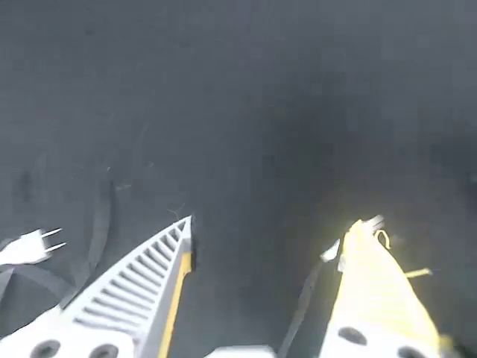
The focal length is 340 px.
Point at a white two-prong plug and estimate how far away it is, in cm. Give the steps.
Location: (30, 246)
Edges: (25, 233), (36, 263)
Apparent span = sqrt((36 - 25)^2 + (263 - 233)^2) = 32 px
True span ≈ 2.7 cm
Distance = focal length * true span / apparent span = 340 * 2.7 / 32 = 28.7 cm
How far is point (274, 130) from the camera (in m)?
0.32
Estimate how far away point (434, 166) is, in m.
0.33
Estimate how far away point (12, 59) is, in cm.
31.4
